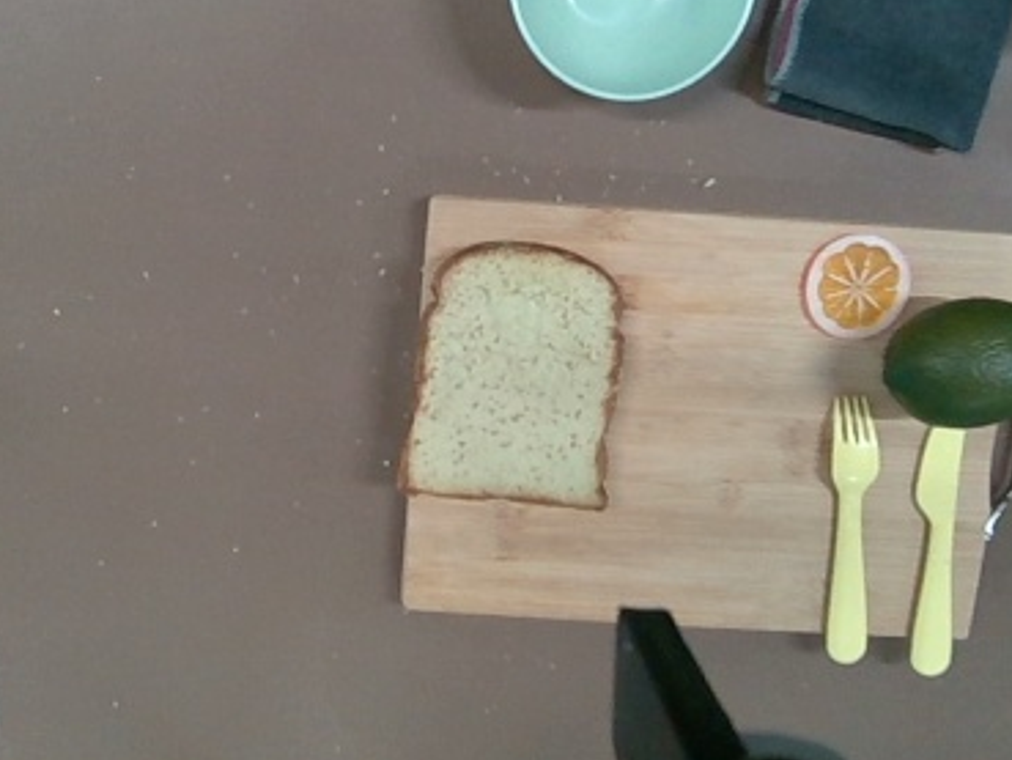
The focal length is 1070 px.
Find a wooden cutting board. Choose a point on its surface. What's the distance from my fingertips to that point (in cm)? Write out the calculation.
Where the fingertips would meet: at (312, 632), depth ≈ 16.4 cm
Wooden cutting board: at (714, 530), depth ≈ 59.4 cm
Forward = object depth - fingertip depth = 59.4 - 16.4 = 43.0 cm
Right of the fingertips ≈ 19.7 cm
Down from the fingertips ≈ 10.0 cm
Straight-line distance = sqrt(forward^2 + right^2 + down^2) = sqrt(43.0^2 + 19.7^2 + 10.0^2) = 48.3 cm
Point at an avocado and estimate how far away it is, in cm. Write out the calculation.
Position in the image: (969, 363)
Opposite edges: (974, 297), (974, 426)
Apparent size = 426 - 297 = 129 px
Real size ≈ 6.4 cm
Distance = focal length * real size / apparent size = 1070 * 6.4 / 129 = 53.1 cm
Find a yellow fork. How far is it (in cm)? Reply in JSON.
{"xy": [854, 426], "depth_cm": 57.4}
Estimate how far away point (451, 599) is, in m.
0.604
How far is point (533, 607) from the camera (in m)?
0.604
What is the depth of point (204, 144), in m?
0.576
